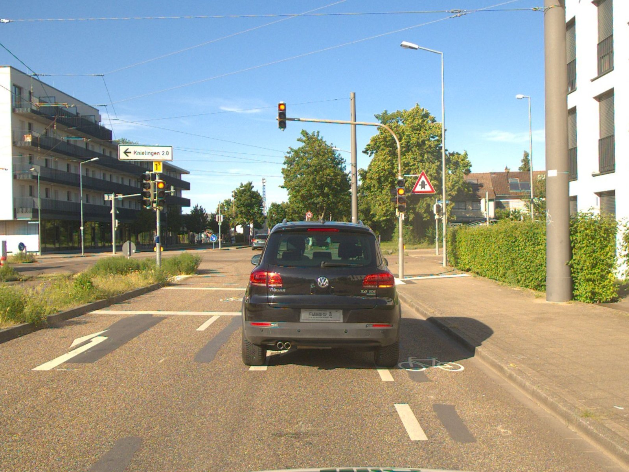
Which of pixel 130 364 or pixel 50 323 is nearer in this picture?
pixel 130 364

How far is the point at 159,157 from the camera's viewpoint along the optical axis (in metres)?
21.6

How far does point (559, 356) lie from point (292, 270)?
3.30 metres

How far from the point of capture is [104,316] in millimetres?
11846

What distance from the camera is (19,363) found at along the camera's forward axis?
24.7 feet

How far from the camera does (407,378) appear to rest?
22.7 feet

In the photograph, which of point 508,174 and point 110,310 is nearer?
point 110,310

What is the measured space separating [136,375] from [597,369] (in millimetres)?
4903

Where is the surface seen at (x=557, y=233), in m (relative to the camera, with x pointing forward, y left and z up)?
(12.77, -4.96, 0.04)

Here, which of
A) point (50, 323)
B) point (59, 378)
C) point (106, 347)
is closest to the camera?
point (59, 378)

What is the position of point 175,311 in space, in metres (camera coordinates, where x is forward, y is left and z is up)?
(12.63, 2.75, -1.42)

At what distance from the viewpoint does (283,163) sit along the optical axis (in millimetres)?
71223

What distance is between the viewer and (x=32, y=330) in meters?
9.96

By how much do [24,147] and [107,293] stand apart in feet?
167

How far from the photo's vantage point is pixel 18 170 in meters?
59.4

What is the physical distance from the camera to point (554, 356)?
7.40 metres

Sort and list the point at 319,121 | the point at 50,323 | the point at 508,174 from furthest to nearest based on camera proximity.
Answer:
the point at 508,174 → the point at 319,121 → the point at 50,323

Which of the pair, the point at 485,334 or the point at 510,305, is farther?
the point at 510,305

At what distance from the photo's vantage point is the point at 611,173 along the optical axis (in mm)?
18519

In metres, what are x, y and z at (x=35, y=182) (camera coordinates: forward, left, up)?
(60.97, 26.36, 4.81)

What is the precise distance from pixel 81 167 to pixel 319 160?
27.6 m

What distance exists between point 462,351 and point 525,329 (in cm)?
135

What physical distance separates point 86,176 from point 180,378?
72.7 meters
